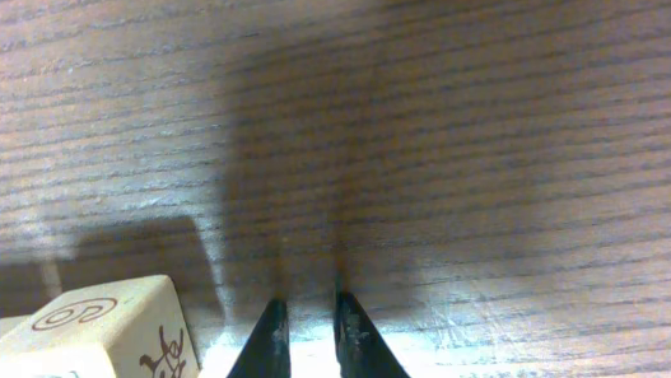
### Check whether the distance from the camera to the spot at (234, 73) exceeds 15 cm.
No

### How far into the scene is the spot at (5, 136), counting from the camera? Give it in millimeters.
91 mm

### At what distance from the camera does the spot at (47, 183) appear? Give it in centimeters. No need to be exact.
9 cm

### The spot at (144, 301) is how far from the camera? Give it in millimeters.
85 mm

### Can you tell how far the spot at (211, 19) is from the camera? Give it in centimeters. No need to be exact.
9 cm

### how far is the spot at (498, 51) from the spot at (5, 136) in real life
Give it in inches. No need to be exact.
4 in

